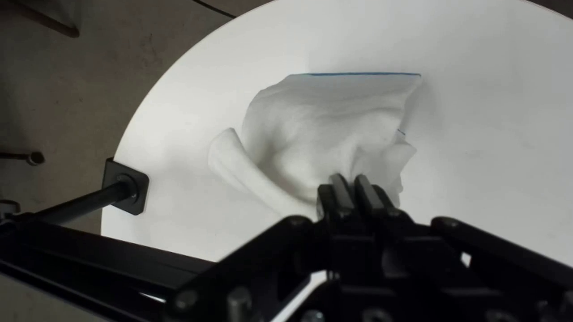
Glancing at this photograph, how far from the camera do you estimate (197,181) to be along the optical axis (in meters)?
0.527

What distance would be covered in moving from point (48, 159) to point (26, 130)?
0.580ft

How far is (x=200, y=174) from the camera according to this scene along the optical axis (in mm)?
523

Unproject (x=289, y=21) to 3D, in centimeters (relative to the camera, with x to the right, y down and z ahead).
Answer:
(0.3, -18.7, 43.6)

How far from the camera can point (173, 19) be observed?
4.176 feet

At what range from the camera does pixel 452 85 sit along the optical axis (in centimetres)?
39.4

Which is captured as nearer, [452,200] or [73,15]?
[452,200]

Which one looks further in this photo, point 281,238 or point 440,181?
point 440,181

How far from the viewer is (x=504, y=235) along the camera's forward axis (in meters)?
0.406

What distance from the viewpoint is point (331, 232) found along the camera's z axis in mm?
120

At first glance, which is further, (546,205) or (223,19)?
(223,19)

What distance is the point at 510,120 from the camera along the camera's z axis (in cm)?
38.4

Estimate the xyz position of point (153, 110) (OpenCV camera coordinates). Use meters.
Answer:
(-0.215, -0.082, 0.526)

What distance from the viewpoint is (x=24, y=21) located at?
1.462 meters

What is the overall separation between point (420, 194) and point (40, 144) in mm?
1762

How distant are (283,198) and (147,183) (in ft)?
1.408

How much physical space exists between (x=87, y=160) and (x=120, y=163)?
1131 millimetres
